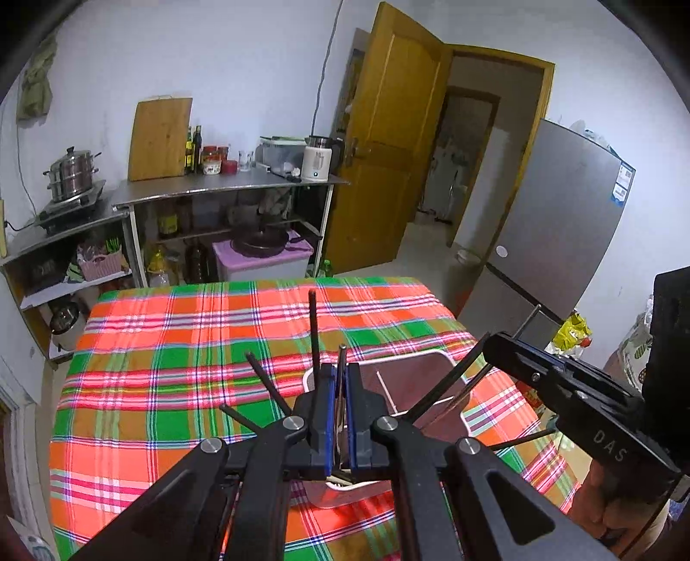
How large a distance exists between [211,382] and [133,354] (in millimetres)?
144

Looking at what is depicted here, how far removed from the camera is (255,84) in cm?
106.8

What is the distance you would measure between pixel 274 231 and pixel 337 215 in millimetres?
421

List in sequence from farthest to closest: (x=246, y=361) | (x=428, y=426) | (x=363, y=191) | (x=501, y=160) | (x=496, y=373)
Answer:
(x=501, y=160)
(x=363, y=191)
(x=496, y=373)
(x=246, y=361)
(x=428, y=426)

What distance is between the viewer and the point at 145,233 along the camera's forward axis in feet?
3.550

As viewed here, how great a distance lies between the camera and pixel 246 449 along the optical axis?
0.068 meters

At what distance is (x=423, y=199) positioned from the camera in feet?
11.036

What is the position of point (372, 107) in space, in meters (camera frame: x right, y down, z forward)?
(0.179, -1.139, 1.245)

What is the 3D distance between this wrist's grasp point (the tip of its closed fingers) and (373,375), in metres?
0.117

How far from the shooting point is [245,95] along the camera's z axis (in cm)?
108.1

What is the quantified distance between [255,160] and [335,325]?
138.2 cm

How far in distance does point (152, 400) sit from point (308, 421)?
0.305 m

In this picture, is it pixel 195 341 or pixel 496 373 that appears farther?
pixel 496 373

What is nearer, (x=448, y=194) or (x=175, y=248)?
(x=175, y=248)

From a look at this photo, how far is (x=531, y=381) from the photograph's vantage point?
11.0 centimetres

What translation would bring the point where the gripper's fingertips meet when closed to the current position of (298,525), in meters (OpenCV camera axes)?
(-0.045, 0.198, 0.069)

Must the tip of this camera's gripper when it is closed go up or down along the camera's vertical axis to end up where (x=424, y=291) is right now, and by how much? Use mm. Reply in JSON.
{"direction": "up", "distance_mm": 59}

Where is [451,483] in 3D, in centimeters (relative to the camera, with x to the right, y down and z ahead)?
(3.3, 5.4, 6.1)

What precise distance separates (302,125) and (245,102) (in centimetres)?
42.5

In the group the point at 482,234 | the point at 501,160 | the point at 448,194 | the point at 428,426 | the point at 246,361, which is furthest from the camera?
the point at 448,194

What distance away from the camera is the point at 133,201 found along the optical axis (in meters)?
0.743

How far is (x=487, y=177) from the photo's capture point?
239.2 cm

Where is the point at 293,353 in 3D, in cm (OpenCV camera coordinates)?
(-7.1, 7.5, 37.7)

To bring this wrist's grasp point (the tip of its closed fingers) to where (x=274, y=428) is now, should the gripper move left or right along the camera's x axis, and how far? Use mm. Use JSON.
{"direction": "left", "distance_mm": 21}

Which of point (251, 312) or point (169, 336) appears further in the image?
point (251, 312)

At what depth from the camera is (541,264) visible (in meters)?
0.907

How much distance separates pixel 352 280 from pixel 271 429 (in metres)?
0.534
